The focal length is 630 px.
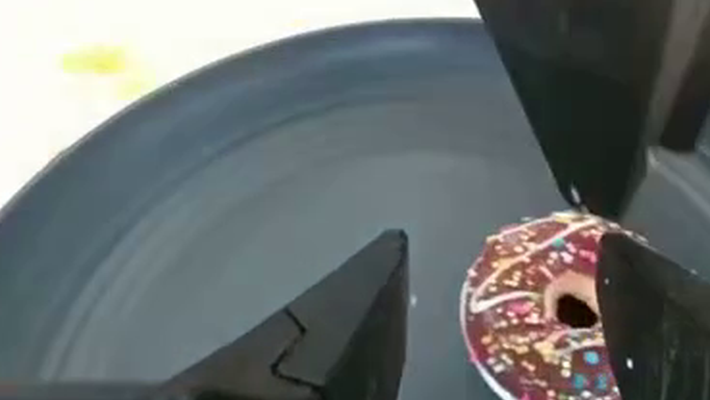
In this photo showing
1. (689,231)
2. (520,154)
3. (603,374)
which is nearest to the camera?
(603,374)

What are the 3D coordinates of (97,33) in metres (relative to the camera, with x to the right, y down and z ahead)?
(-0.104, -0.069, 0.269)

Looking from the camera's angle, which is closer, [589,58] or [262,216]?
[589,58]

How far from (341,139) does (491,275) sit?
7.2 cm

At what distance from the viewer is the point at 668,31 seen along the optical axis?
0.232 ft

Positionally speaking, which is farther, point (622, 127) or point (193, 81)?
point (193, 81)

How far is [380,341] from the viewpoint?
0.277 ft

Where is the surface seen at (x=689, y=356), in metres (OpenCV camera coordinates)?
(0.040, 0.019, 0.070)

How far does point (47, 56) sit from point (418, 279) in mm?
189

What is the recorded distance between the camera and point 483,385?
0.133 m

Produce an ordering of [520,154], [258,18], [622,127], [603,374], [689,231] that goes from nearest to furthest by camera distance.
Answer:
[622,127] → [603,374] → [689,231] → [520,154] → [258,18]

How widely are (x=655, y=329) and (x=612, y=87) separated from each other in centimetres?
3.3

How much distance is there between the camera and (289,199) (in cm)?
17.5

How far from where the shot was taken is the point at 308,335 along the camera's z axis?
0.233ft

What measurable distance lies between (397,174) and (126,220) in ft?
0.232

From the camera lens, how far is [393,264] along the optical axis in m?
0.091

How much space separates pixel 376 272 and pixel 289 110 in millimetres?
106

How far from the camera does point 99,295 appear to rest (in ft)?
0.515

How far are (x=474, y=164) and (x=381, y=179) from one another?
0.026 m

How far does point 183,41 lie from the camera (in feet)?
0.843

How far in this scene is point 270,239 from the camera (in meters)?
0.168

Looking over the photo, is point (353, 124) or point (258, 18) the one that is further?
point (258, 18)

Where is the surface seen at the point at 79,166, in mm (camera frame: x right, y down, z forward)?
(-68, -9, 166)
